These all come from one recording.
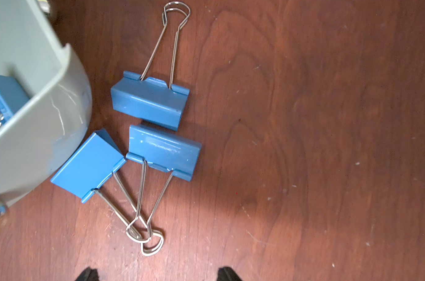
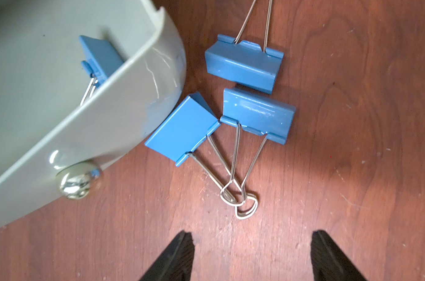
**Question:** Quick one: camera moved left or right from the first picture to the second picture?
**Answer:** left

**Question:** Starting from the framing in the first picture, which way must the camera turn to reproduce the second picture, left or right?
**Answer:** left

